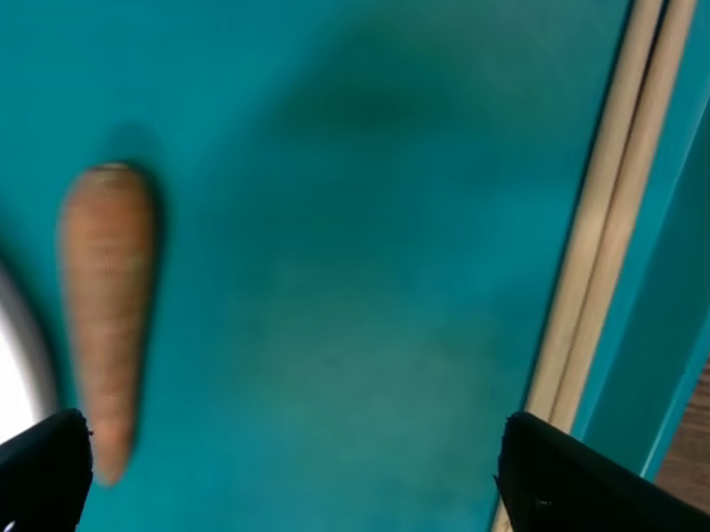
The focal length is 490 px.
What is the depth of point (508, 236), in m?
0.146
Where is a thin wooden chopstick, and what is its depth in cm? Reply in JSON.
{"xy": [671, 41], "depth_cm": 12.1}
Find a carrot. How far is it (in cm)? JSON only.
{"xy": [108, 212], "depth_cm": 14.6}
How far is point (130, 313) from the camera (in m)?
0.161
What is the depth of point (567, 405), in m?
0.157
